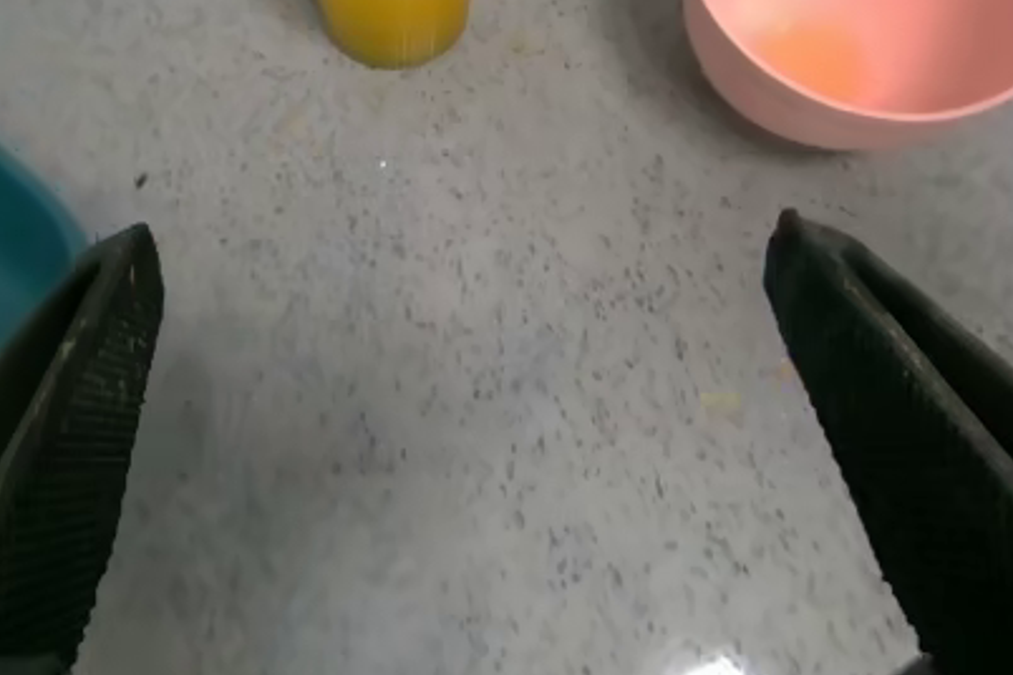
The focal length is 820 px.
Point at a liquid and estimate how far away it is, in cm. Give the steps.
Pixel: (812, 54)
Edges: (760, 37), (865, 72)
Size in pixels = sqrt((865 - 760)^2 + (72 - 37)^2) = 111 px
Actual size ≈ 4.9 cm
Distance from the camera = focal length * actual size / size in pixels = 820 * 4.9 / 111 = 36.2 cm
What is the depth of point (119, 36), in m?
0.400
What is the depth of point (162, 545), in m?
0.320
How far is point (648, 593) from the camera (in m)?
0.308
